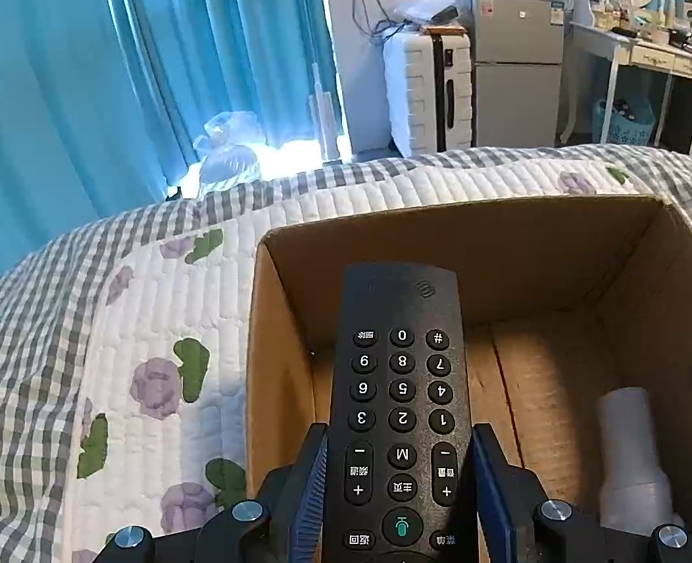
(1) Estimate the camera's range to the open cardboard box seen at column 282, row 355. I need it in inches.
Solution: 7.2
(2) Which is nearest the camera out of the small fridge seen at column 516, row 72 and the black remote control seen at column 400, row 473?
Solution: black remote control
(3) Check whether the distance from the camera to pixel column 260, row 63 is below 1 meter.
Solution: Nope
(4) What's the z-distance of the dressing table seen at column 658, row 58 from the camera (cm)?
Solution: 116.5
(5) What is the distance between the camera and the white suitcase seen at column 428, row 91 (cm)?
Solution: 141.7
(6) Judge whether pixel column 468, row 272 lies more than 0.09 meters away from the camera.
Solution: Yep
